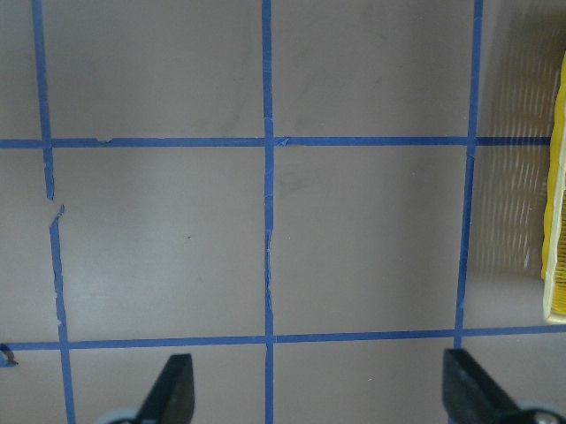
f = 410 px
How far away does point column 516, row 332 sit from the point where this was shot in cm? Leave out the unit.
52.5
how far is point column 401, row 349 from point column 239, row 105 in real life
(Unit: cm) Leave out the unit.
35.9
How far away from the viewer does point column 239, row 105 sit in cm? Leave out the unit.
45.9
Range to point column 352, row 71 in cm? Leave out the unit.
46.1
